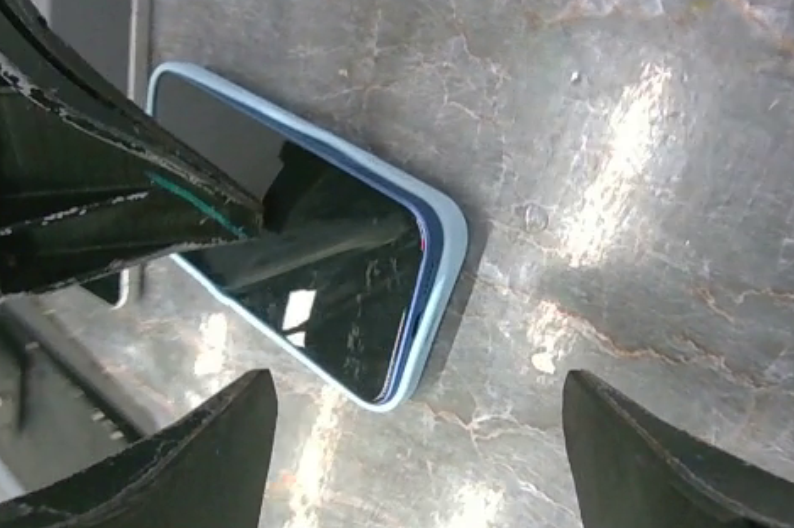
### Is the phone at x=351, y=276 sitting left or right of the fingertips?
left

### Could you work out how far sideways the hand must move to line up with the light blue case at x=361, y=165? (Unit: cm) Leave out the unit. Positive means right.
-1.8

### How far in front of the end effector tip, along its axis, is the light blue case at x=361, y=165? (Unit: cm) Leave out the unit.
8.0

